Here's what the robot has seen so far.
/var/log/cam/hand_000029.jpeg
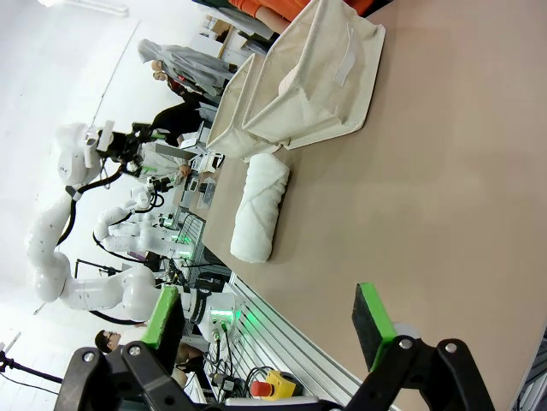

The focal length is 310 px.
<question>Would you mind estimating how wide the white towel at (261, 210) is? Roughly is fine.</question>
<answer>~8 centimeters</answer>
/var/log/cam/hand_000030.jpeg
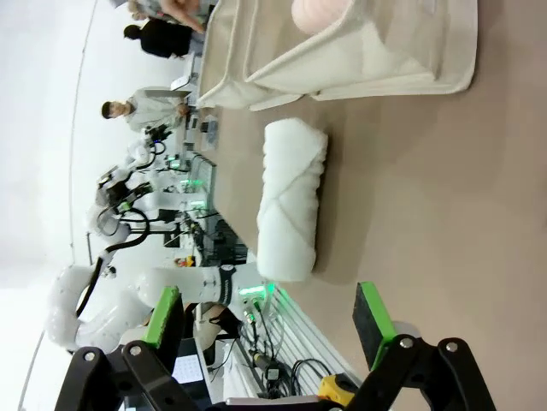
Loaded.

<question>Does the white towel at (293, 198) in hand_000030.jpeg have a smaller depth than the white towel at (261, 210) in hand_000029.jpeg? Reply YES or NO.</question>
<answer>YES</answer>
